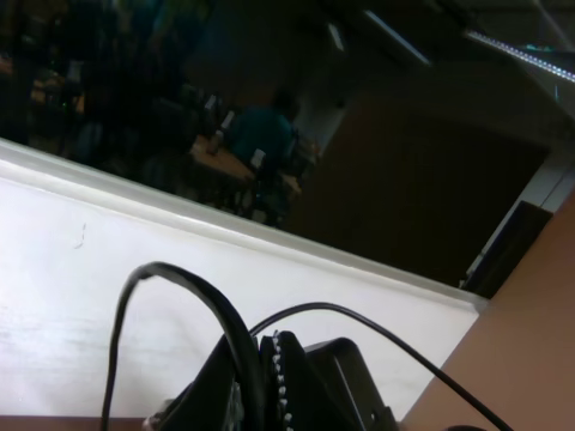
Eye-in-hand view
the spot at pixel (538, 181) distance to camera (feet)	3.1
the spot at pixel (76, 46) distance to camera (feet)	6.6
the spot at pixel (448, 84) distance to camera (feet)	11.1
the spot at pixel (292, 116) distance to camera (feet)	9.2
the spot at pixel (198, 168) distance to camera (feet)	8.5
